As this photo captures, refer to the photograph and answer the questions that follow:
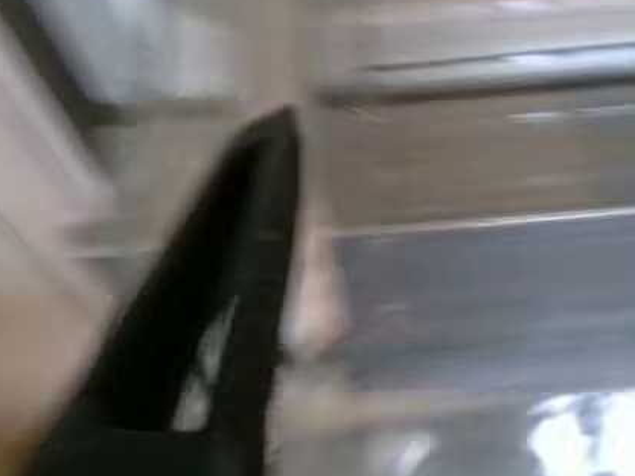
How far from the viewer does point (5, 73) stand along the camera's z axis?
451 millimetres

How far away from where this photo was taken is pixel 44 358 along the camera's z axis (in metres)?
0.813

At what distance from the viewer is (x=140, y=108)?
1.438 feet

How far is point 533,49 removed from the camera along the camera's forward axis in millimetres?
399

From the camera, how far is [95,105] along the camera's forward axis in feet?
1.443

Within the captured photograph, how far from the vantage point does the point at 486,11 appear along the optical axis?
38.7cm
